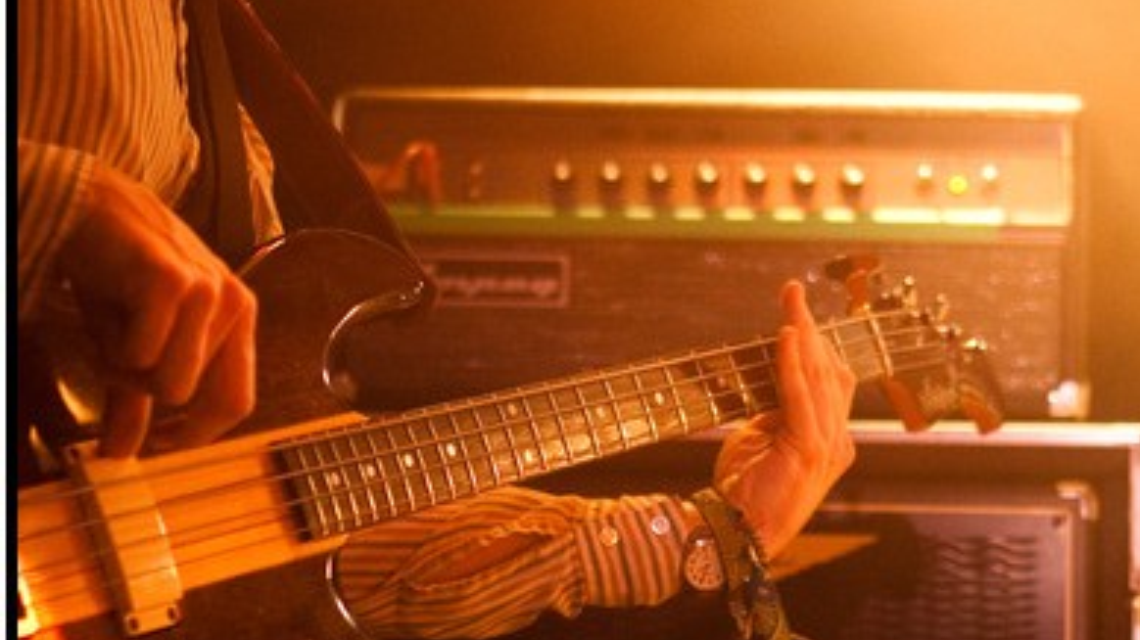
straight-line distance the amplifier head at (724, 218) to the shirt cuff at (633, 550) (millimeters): 320
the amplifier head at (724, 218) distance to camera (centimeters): 190.1
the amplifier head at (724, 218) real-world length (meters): 0.559
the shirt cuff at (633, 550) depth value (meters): 1.715
